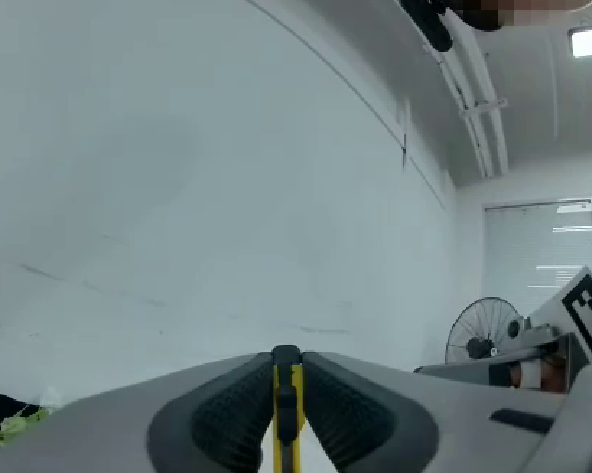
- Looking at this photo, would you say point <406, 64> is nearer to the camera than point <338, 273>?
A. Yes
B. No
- B
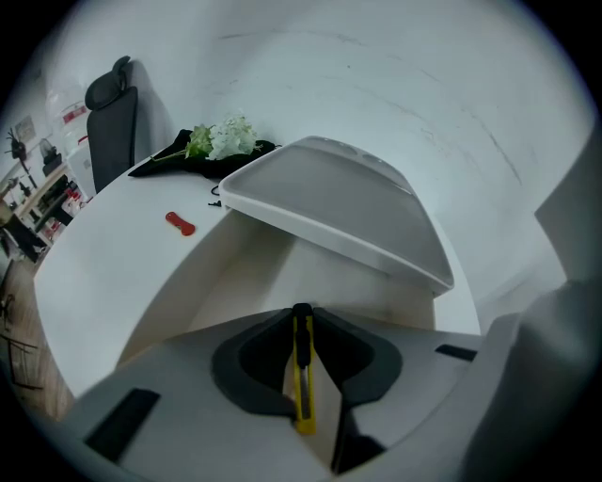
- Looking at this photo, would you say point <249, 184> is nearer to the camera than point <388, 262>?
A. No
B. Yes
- A
